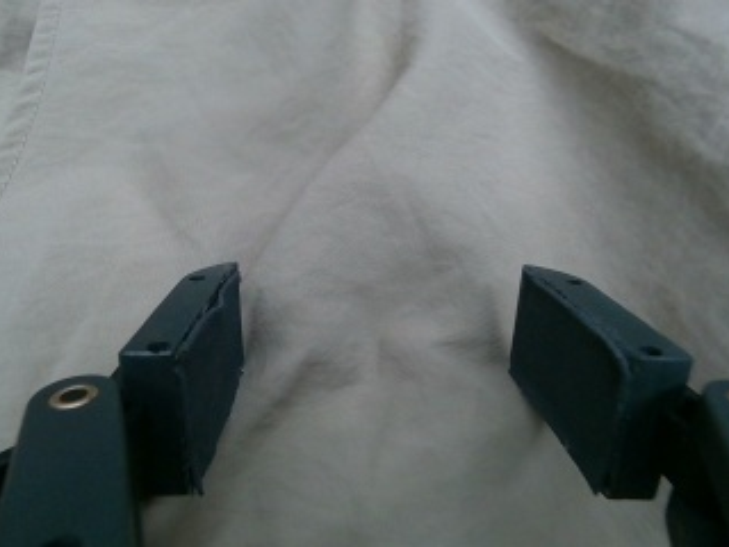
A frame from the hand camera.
> Could you estimate how far pixel (570, 354) is from the camera (millimeters)?
Its depth is about 82 mm.
> Check if pixel (433, 395) is closer to camera than pixel (274, 217).
Yes
> Work out whether pixel (265, 147) or pixel (322, 270) is the more distant one.
Pixel (265, 147) is further away.
> Pixel (392, 381) from pixel (274, 217), distance (millimeters)?
About 51 mm.
